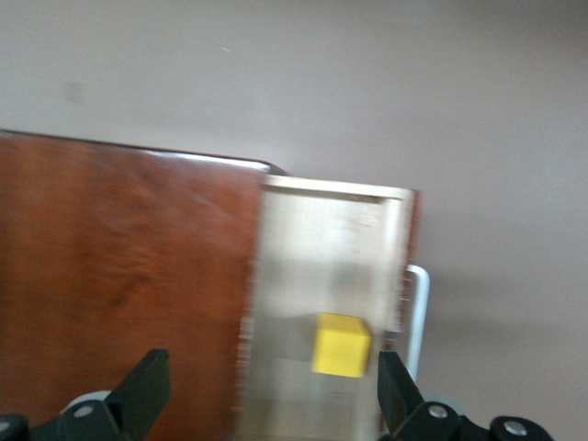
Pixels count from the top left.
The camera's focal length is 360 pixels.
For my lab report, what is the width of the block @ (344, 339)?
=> Around 0.056 metres across.
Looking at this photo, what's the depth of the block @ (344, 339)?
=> Around 0.367 metres.
